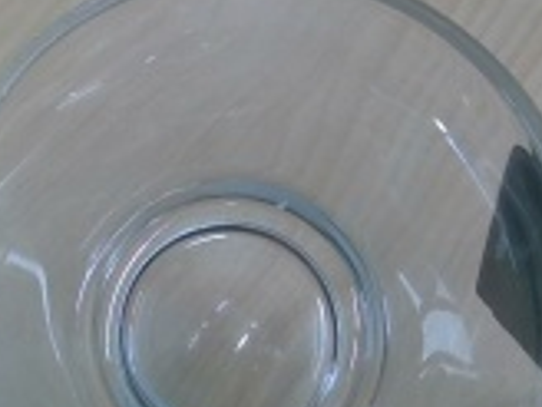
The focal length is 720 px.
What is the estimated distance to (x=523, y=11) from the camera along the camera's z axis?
0.897ft

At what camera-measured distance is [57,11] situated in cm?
27.4

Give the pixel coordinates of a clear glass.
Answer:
[262,259]

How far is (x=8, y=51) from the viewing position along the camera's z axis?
0.27 meters

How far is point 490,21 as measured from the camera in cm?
27.2
